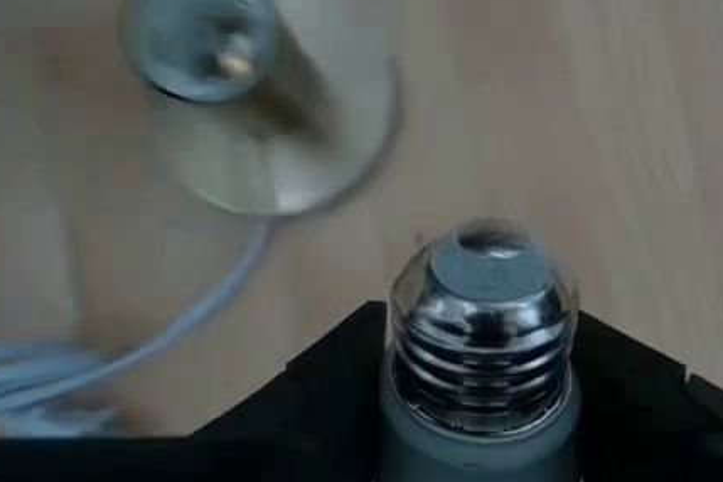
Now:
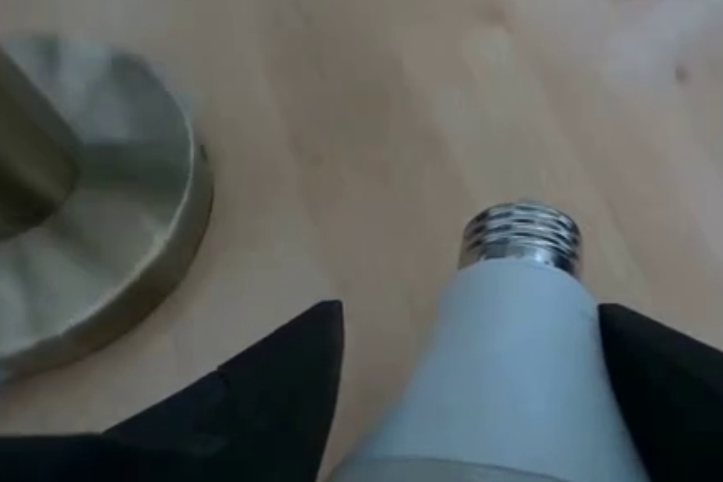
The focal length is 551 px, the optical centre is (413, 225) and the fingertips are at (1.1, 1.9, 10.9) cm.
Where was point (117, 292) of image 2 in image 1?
[342, 185]
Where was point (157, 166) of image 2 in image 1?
[370, 95]
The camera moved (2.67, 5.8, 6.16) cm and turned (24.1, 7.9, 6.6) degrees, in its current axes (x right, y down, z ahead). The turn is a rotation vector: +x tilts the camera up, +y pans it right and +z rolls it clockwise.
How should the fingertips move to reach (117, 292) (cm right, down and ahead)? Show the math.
Match in image 1: (342, 185)
Lens distortion: small
Corrected for the turn = (342, 185) rotated by (-24.1, -7.9, -6.6) degrees = (264, 442)
Shift in y = 442 - 292 = 150 px
Pixels from centre = 442 - 225 = 217 px
Depth = (focal length * move down - pixels from centre * move ahead) / shift = (551 * 5.8 - 217 * 6.16) / 150 = (3195.8 - 1336.72) / 150 = 1859.08 / 150 = 12.4 cm
Right of the camera = (x - centre x) * depth / focal length = (117 - 413) * 12.4 / 551 = -6.7 cm
Down from the camera = (y - centre y) * depth / focal length = (292 - 225) * 12.4 / 551 = 1.5 cm
Offset = (right, down, depth) - fingertips = (-6.7, 1.5, 12.4) - (1.1, 1.9, 10.9) = (-7.8, -0.4, 1.5) cm
Between the fingers? no
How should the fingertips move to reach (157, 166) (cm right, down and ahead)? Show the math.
Match in image 1: (370, 95)
Lens distortion: small
Corrected for the turn = (370, 95) rotated by (-24.1, -7.9, -6.6) degrees = (291, 340)
Shift in y = 340 - 166 = 174 px
Pixels from centre = 340 - 225 = 115 px
Depth = (focal length * move down - pixels from centre * move ahead) / shift = (551 * 5.8 - 115 * 6.16) / 174 = (3195.8 - 708.4) / 174 = 2487.4 / 174 = 14.3 cm
Right of the camera = (x - centre x) * depth / focal length = (157 - 413) * 14.3 / 551 = -6.6 cm
Down from the camera = (y - centre y) * depth / focal length = (166 - 225) * 14.3 / 551 = -1.5 cm
Offset = (right, down, depth) - fingertips = (-6.6, -1.5, 14.3) - (1.1, 1.9, 10.9) = (-7.7, -3.4, 3.4) cm
Between the fingers? no
